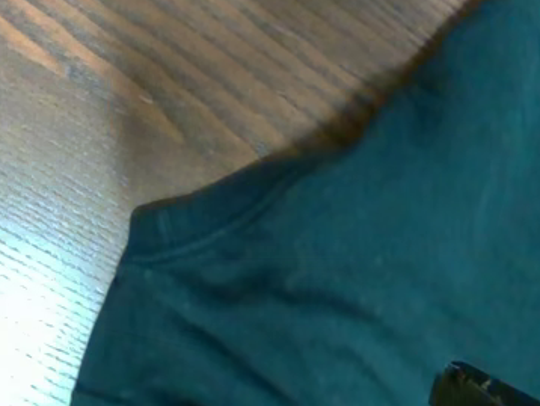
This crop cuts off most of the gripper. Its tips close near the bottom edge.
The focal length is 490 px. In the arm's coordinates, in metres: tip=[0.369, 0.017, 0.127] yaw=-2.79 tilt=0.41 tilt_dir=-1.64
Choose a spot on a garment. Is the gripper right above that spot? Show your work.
Garment: pixel (469, 243)
Going straight down, the gripper lands at: (152, 263)
Offset right in the image ≈ 0.162 m
Offset up in the image ≈ 0.008 m
Image right, in the arm's axes = (cos(yaw), sin(yaw)) = (cos(-2.79), sin(-2.79)) = (-0.939, -0.344)
Image up, in the arm's axes = (-sin(yaw), cos(yaw)) = (0.344, -0.939)
Move = offset right · image right + offset up · image up = 0.162 · (-0.939, -0.344) + 0.008 · (0.344, -0.939) = (-0.149, -0.063) m
Goal = tip + move = (0.369, 0.017) + (-0.149, -0.063) = (0.220, -0.046) m
Distance to move = √((-0.149)² + (-0.063)²) = 0.162 m
Lined up (within 0.02 m)? 0.162 ≥ 0.02, so no
